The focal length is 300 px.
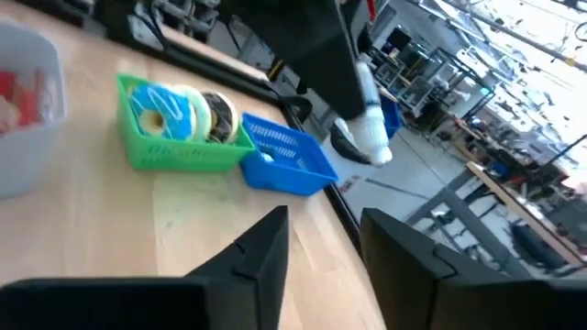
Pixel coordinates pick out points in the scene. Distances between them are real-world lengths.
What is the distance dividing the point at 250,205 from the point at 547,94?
5.280 metres

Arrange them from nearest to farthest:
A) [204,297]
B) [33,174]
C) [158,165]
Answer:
1. [204,297]
2. [33,174]
3. [158,165]

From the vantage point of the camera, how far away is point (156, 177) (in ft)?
1.105

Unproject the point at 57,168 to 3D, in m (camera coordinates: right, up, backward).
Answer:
(-0.222, -0.001, -0.274)

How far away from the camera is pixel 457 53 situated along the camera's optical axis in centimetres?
476.2

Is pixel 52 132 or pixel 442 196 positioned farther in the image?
pixel 442 196

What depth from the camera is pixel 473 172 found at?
7.695 feet

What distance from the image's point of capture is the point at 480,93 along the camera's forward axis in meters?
4.668

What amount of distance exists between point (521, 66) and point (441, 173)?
6.228 ft

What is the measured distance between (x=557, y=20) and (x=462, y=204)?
11.618 ft

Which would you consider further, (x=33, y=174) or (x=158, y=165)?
(x=158, y=165)

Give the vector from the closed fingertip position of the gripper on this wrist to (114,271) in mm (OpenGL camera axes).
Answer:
(-158, -67, -129)

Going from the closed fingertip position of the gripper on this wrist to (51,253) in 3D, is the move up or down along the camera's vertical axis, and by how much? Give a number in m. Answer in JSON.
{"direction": "down", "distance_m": 0.047}

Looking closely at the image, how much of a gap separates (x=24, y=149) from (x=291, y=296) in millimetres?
270

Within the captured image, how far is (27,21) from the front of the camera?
0.401 meters

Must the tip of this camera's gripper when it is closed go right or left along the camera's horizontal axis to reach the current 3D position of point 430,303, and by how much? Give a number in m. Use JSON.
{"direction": "right", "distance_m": 0.017}

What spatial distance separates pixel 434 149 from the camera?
5.045 meters

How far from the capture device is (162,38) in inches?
21.10

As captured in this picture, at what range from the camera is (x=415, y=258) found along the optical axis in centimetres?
6.6

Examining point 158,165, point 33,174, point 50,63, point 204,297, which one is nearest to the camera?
point 204,297

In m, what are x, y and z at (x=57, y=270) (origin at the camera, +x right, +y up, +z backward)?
(-0.176, -0.077, -0.216)

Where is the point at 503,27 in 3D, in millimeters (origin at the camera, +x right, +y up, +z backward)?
(3056, 2051, -4297)

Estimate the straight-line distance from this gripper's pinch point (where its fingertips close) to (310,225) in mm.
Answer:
341

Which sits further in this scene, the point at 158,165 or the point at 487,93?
the point at 487,93

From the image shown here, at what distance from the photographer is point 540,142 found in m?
4.167

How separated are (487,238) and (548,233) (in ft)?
1.260

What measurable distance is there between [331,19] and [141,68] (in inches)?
18.05
